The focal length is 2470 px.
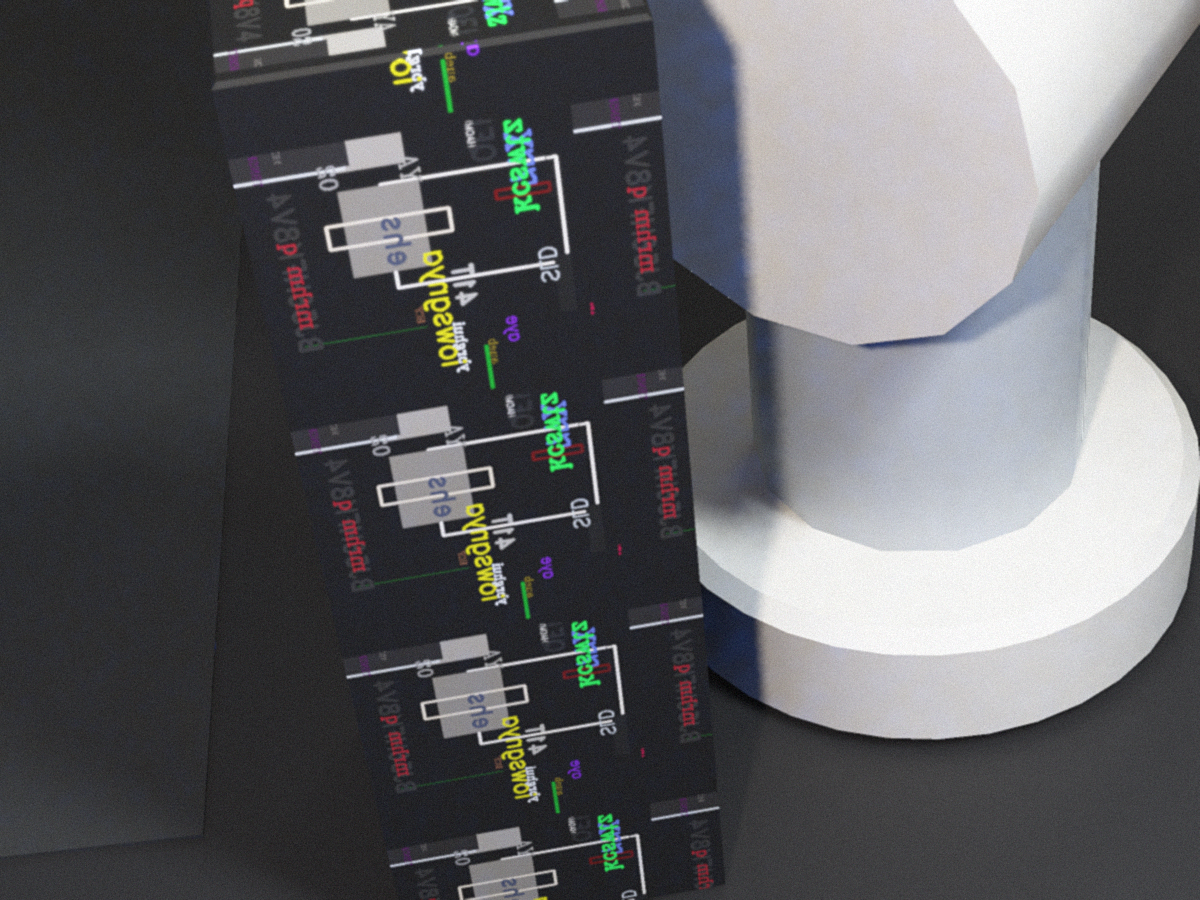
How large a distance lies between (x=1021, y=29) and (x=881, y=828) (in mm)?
185

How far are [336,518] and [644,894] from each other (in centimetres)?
12.9

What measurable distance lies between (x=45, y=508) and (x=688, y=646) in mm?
222

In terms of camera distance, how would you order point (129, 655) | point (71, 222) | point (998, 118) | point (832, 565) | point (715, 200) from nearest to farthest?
point (998, 118), point (715, 200), point (832, 565), point (129, 655), point (71, 222)

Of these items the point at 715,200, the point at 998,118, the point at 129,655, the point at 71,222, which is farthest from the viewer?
the point at 71,222

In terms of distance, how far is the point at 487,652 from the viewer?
18.19 inches

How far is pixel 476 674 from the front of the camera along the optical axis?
1.527ft

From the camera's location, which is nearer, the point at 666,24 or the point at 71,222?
the point at 666,24

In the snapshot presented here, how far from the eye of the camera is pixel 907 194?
449 mm

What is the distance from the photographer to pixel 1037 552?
0.54 meters

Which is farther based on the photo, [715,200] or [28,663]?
[28,663]

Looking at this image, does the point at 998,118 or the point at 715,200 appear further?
the point at 715,200

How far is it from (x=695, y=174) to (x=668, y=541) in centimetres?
7.4

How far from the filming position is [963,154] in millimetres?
436

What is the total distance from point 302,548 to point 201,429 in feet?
0.18

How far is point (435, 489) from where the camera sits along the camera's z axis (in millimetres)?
433

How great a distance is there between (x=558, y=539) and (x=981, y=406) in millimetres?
112

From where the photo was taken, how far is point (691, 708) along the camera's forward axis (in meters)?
0.48

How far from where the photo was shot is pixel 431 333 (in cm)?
41.0

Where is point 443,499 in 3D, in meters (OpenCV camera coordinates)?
(-0.028, 0.009, 0.435)

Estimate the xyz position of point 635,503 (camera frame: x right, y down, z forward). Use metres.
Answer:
(0.006, 0.010, 0.442)

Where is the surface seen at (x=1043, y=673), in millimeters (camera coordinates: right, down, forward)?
(96, 48, 531)

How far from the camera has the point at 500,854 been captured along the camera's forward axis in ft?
1.65
